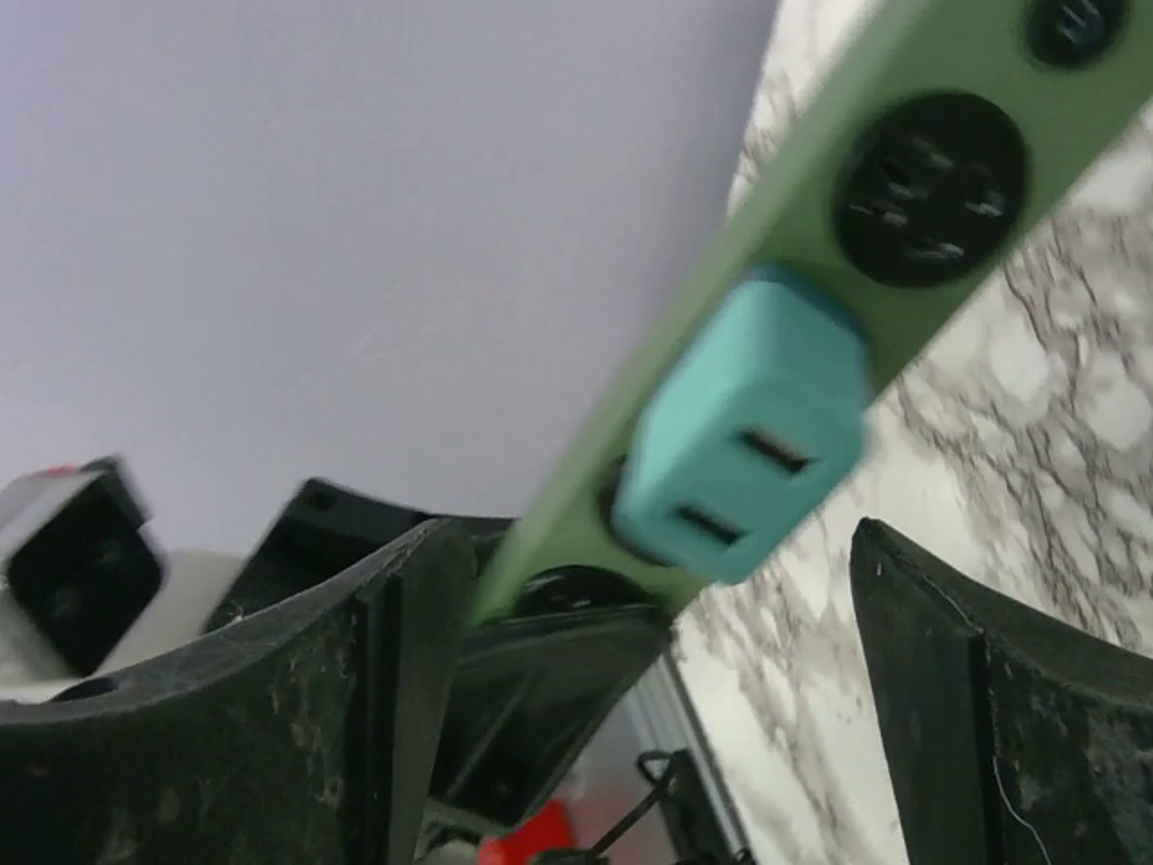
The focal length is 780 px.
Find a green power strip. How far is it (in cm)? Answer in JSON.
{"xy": [986, 89], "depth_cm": 12.3}
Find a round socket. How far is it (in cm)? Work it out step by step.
Pixel: (932, 175)
Edges: (885, 283), (978, 98)
Span in the image = √((978 − 885)² + (283 − 98)²) = 207 px
Physical span ≈ 3.3 cm
Depth = focal length × physical span / span in the image = 780 × 3.3 / 207 = 12.4 cm
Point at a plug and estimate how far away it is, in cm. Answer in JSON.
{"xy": [746, 433], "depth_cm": 12.5}
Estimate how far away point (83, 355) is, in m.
0.45
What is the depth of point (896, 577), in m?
0.12
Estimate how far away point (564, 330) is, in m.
0.54
